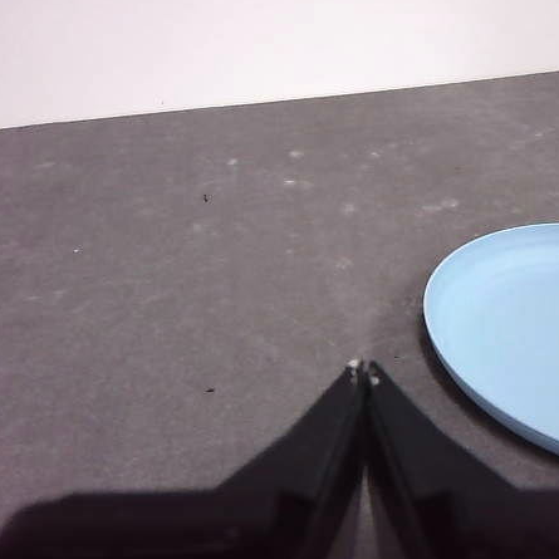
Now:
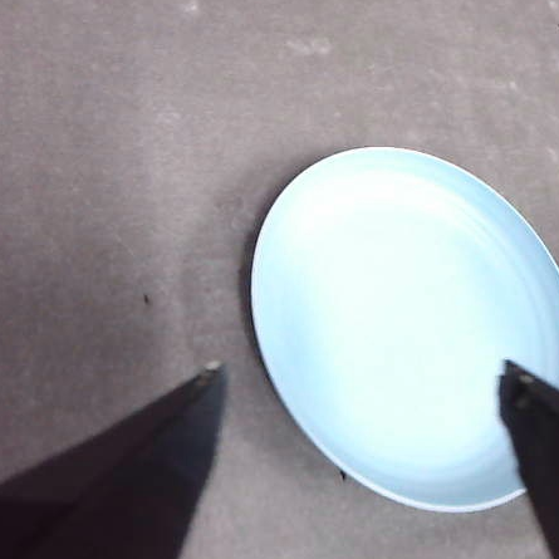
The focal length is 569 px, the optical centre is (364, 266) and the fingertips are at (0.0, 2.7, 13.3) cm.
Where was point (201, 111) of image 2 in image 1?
[366, 256]
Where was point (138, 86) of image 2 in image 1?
[319, 253]
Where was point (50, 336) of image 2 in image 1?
[278, 402]
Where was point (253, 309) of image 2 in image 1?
[439, 357]
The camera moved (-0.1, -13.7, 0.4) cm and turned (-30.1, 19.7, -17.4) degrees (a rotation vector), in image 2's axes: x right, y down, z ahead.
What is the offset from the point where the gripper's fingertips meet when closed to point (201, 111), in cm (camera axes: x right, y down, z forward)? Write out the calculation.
In image 1: (366, 256)
Lens distortion: small
Corrected for the turn = (366, 256) rotated by (30.1, -19.7, 17.4) degrees = (201, -121)
Shift in y = -121 − 111 = -232 px
Pixels from centre = -121 − 266 = -387 px
Depth = (focal length × move down − pixels from centre × move ahead) ÷ shift = (569 × (-13.7) − (-387) × 0.4) ÷ (-232) = (-7795.3 − (-154.8)) ÷ (-232) = -7640.5 ÷ (-232) = 32.9 cm
Right of the camera = (x − centre x) × depth ÷ focal length = (201 − 364) × 32.9 ÷ 569 = -9.4 cm
Down from the camera = (y − centre y) × depth ÷ focal length = (111 − 266) × 32.9 ÷ 569 = -9.0 cm
From the fingertips = (right, down, depth) − fingertips = (-9.4, -9.0, 32.9) − (0.0, 2.7, 13.3) = (-9.4, -11.7, 19.6) cm
If I closed now, would that point be between the fingertips? no
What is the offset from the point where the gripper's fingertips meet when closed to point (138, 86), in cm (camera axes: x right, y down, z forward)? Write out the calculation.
In image 1: (319, 253)
Lens distortion: small
Corrected for the turn = (319, 253) rotated by (30.1, -19.7, 17.4) degrees = (140, -154)
Shift in y = -154 − 86 = -240 px
Pixels from centre = -154 − 266 = -420 px
Depth = (focal length × move down − pixels from centre × move ahead) ÷ shift = (569 × (-13.7) − (-420) × 0.4) ÷ (-240) = (-7795.3 − (-168)) ÷ (-240) = -7627.3 ÷ (-240) = 31.8 cm
Right of the camera = (x − centre x) × depth ÷ focal length = (138 − 364) × 31.8 ÷ 569 = -12.6 cm
Down from the camera = (y − centre y) × depth ÷ focal length = (86 − 266) × 31.8 ÷ 569 = -10.1 cm
From the fingertips = (right, down, depth) − fingertips = (-12.6, -10.1, 31.8) − (0.0, 2.7, 13.3) = (-12.6, -12.8, 18.5) cm
If I closed now, would that point be between the fingertips? no
